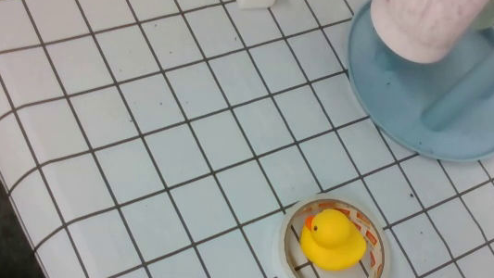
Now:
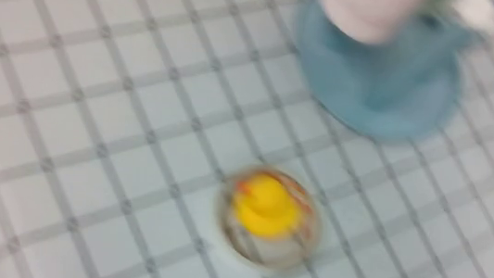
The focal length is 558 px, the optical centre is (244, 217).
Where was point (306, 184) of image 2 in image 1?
[372, 214]
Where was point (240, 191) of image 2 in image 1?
[305, 224]
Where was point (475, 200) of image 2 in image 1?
out of view
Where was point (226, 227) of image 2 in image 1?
[293, 261]
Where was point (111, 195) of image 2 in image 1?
[180, 233]
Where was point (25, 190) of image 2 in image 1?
[100, 232]
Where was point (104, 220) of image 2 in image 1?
[174, 258]
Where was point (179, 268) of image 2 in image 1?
out of view
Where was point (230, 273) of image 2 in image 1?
out of view
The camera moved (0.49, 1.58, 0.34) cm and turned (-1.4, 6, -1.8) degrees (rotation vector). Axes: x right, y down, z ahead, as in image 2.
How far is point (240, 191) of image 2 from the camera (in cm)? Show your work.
In image 1: (305, 224)
Lens distortion: small
Without the rotation = (305, 224) rotated by (1.4, -6, 1.8) degrees = (246, 211)
Disparity in y = 211 - 191 = 20 px
Pixels from centre = 211 - 217 = -6 px
Depth = (focal length · move down - pixels from centre · move ahead) / disparity = (558 · 1.58 - (-6) · 0.34) / 20 = (881.64 - (-2.04)) / 20 = 883.68 / 20 = 44.2 cm
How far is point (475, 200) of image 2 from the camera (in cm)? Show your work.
In image 1: out of view, so can't triangulate
Estimated depth ≈ 53.5 cm
